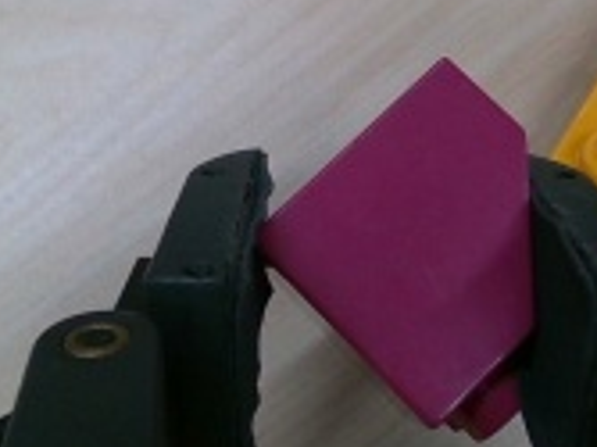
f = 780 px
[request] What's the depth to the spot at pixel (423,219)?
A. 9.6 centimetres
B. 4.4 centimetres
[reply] A
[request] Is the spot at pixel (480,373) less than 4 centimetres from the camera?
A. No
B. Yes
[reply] A
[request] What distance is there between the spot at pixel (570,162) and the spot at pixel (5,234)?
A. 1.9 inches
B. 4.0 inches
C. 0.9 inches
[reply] B
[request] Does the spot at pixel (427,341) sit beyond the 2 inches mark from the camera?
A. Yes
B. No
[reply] A
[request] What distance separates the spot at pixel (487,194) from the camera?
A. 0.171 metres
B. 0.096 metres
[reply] B
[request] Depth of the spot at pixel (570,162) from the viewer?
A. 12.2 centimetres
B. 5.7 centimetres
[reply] A
